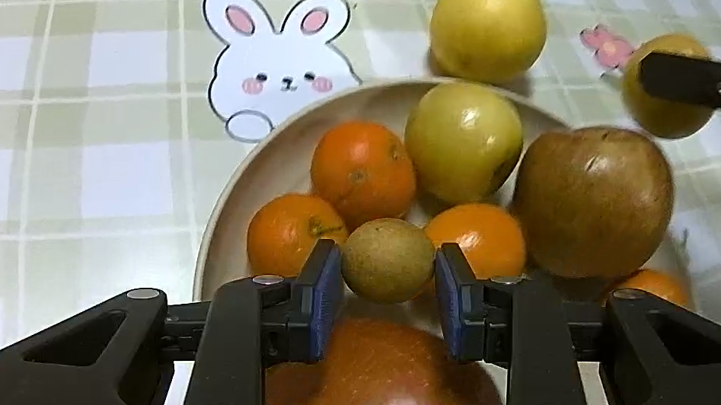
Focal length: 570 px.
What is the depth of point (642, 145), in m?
0.19
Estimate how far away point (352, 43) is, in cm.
27.2
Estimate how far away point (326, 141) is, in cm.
19.4
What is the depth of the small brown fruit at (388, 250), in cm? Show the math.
Physical size: about 2.3 cm
Edge pixels: (388, 218), (388, 304)
Size in pixels = 304 - 218 = 86 px
Depth = focal length * physical size / size in pixels = 570 * 2.3 / 86 = 15.2 cm
